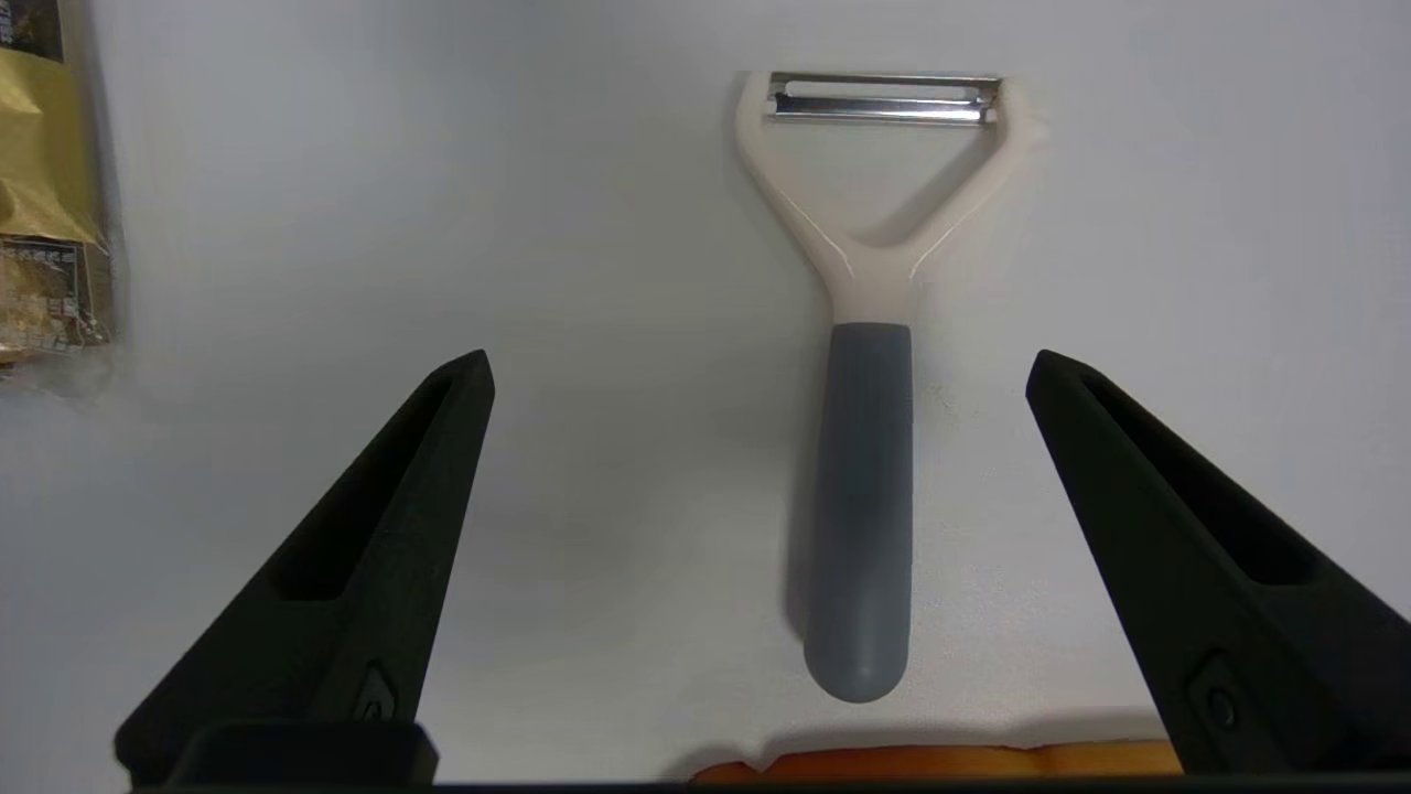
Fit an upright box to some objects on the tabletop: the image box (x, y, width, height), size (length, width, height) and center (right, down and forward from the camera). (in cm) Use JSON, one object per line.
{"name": "vegetable peeler", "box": [735, 72, 306, 630], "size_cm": [14.3, 6.8, 2.2], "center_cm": [3.9, -0.6, 16.2]}

